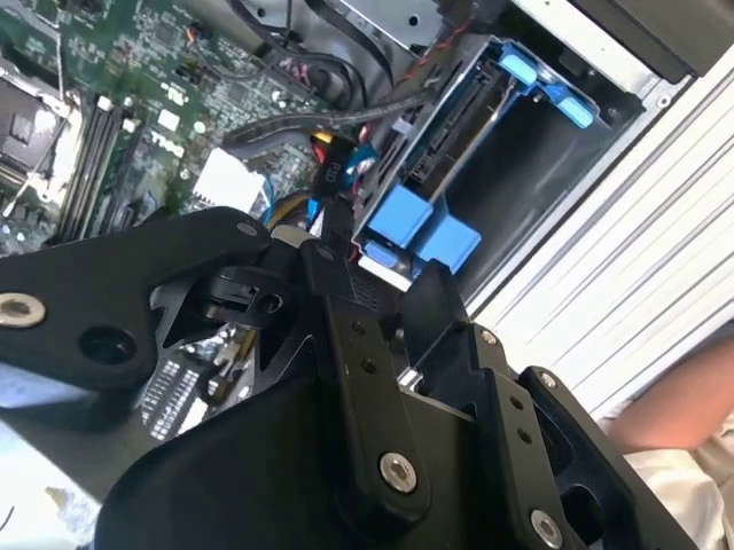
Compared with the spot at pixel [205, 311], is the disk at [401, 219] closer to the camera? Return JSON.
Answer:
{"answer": false}
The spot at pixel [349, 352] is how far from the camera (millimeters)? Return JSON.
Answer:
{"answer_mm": 82}
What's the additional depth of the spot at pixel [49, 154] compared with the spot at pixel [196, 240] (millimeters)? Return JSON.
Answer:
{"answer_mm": 257}
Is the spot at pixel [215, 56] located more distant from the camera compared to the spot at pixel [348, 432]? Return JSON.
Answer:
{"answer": true}
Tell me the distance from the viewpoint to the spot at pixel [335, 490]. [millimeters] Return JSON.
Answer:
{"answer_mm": 64}
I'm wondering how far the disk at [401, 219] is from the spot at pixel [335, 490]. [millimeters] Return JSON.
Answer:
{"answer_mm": 167}
